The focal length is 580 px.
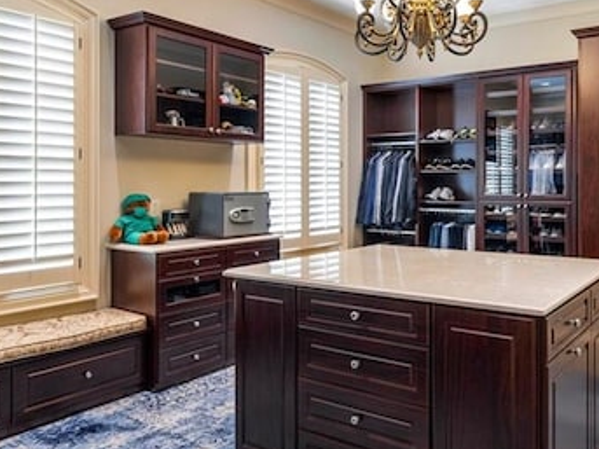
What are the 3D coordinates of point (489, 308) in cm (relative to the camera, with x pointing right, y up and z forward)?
(62, -27, 183)

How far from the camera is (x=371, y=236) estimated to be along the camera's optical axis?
6.14m

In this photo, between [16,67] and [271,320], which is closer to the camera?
[271,320]

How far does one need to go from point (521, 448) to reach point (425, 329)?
1.59 ft

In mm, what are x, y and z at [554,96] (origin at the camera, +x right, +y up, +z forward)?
(2190, 1096, 4680)

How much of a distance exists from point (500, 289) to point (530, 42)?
417cm

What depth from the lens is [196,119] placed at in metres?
4.21

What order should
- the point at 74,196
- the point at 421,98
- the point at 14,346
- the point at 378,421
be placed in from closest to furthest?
the point at 378,421, the point at 14,346, the point at 74,196, the point at 421,98

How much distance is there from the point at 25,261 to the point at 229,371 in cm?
147

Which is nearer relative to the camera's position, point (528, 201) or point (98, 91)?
point (98, 91)

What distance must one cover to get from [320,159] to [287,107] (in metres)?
0.64

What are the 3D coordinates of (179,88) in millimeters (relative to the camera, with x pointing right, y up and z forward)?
(-805, 940, 4095)

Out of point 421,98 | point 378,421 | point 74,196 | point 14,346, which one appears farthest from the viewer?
point 421,98

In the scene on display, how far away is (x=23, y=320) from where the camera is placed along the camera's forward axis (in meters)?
3.70

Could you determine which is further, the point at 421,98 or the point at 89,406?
the point at 421,98

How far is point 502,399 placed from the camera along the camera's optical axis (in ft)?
5.97

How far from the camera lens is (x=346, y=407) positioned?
88.6 inches

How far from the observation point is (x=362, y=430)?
221cm

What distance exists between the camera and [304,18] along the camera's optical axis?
5.40m

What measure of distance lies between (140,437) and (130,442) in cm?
7

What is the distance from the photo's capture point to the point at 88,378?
11.5ft

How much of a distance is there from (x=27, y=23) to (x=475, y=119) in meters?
3.69

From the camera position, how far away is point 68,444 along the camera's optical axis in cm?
309
